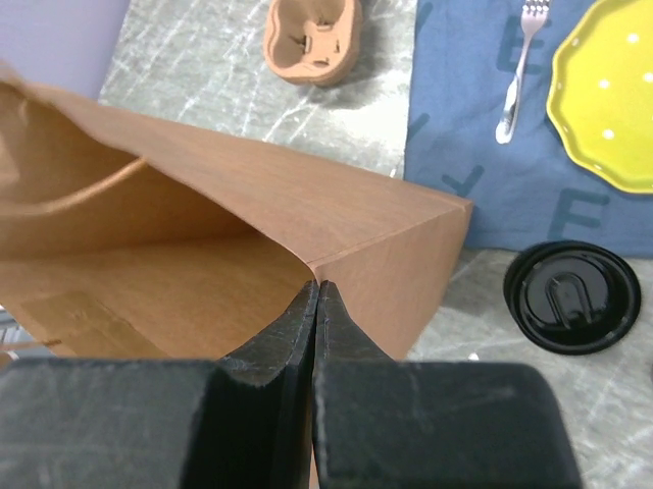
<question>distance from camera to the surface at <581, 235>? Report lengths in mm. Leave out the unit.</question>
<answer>380</answer>
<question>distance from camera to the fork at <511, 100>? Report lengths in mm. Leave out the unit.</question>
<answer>400</answer>
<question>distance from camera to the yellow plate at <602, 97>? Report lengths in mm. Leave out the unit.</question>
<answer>367</answer>
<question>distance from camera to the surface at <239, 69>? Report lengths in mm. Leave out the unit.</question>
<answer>537</answer>
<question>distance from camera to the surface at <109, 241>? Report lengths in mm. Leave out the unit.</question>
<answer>330</answer>
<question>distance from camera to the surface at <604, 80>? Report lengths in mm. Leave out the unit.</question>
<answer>366</answer>
